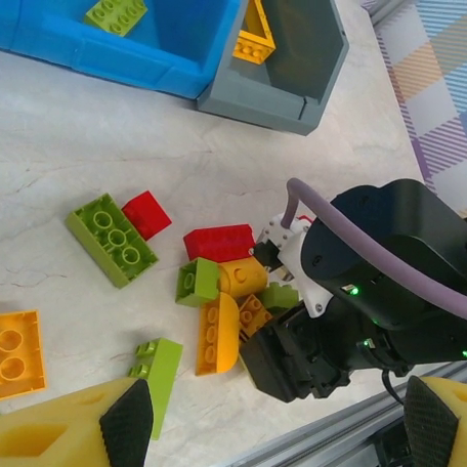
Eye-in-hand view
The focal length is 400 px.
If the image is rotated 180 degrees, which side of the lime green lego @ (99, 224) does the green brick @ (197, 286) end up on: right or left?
left

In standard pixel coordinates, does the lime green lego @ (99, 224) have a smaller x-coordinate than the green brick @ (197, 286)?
yes

